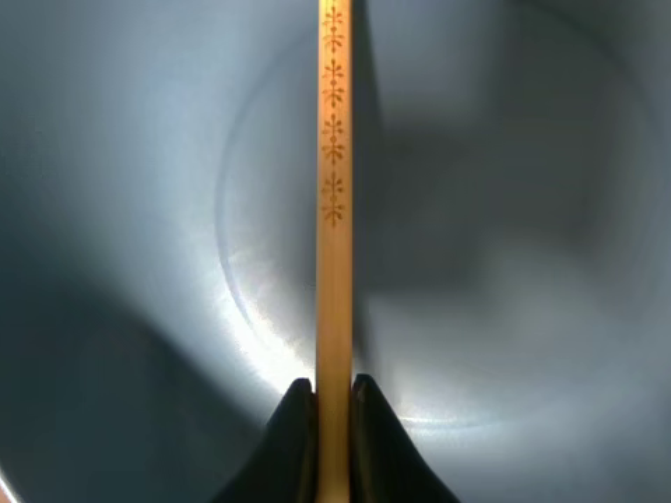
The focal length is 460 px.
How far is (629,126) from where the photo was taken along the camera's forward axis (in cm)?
11.3

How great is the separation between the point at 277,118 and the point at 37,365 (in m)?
0.081

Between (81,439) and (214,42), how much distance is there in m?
0.098

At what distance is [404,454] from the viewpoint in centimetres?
6.3

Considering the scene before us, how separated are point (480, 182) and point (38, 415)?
0.116 metres

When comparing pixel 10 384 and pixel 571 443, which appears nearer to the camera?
pixel 10 384

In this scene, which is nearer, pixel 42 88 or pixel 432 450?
pixel 42 88

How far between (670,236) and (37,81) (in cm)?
15.0

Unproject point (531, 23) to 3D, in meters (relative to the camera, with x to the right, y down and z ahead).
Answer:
(0.048, -0.056, 0.111)

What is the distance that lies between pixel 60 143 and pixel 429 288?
0.096m

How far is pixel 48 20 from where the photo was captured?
8.7cm

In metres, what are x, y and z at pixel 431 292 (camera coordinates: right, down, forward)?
(0.025, 0.011, 0.122)

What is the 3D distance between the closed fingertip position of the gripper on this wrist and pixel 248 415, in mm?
39

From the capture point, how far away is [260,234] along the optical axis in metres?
0.123

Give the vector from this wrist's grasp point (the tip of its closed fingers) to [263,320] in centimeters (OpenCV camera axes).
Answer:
(-1.7, -1.5, 3.1)

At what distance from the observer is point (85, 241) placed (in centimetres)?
10.7

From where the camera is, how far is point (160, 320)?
12.1cm

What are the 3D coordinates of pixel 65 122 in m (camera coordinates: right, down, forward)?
(-0.060, -0.029, 0.098)

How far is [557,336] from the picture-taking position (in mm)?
121

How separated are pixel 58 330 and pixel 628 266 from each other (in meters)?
0.140

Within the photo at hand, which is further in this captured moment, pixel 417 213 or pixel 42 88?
pixel 417 213

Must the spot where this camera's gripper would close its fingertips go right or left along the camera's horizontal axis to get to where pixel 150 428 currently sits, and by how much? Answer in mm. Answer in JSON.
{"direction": "left", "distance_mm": 43}

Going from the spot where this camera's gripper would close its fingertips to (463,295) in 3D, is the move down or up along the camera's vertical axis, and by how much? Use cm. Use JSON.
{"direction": "up", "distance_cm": 2.3}

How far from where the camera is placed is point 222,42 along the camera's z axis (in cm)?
11.1

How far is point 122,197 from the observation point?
11.2cm
